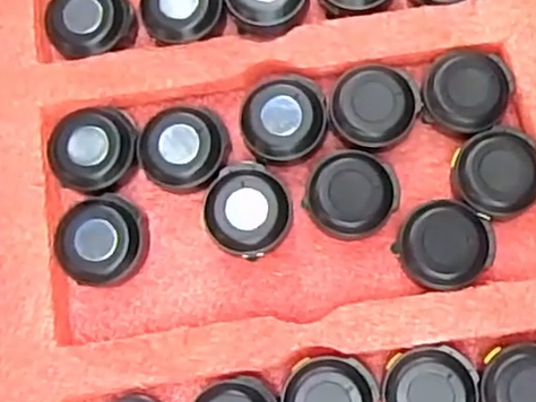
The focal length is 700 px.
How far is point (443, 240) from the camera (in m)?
0.22
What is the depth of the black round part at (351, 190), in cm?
23.3
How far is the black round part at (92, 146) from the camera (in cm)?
23.9
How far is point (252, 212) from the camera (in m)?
0.23
